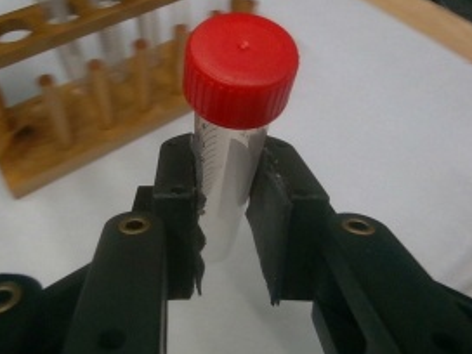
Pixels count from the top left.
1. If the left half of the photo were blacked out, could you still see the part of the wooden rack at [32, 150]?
no
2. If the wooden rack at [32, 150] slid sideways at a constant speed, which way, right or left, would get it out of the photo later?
right
